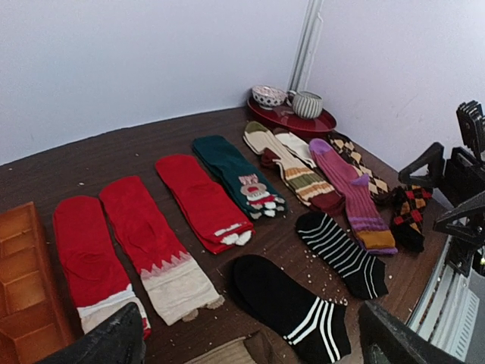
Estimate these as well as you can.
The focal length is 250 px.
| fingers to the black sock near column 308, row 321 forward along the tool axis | 131 millimetres. |
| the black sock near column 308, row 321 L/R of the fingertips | Right. |
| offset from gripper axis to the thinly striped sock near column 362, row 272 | Right by 175 millimetres; down by 185 millimetres. |
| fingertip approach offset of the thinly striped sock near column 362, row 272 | 214 millimetres. |
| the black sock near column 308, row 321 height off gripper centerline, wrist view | Down by 189 millimetres. |
